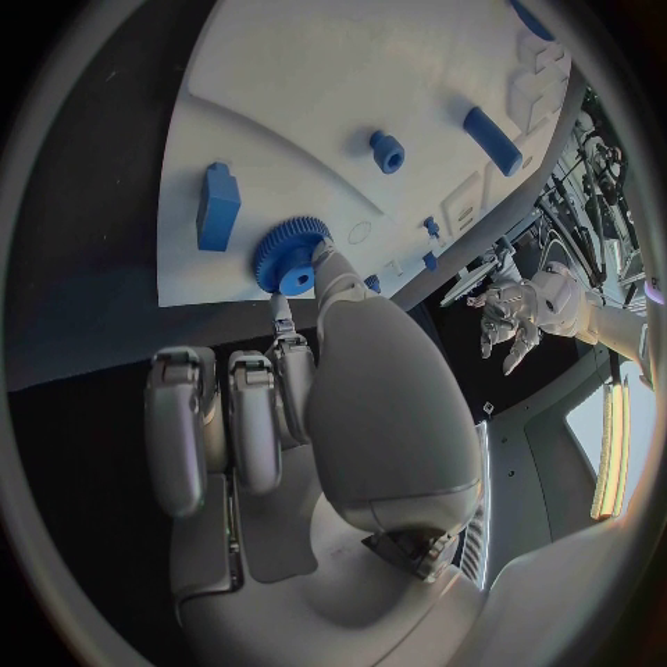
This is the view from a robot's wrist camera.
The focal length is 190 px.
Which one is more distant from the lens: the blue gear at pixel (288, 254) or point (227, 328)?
Point (227, 328)

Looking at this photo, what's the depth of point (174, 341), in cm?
14.4 cm

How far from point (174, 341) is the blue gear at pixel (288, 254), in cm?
13.4 cm

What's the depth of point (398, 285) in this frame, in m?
0.343 m

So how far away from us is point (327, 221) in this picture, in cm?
12.3 cm

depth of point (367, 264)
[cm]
20.8 cm

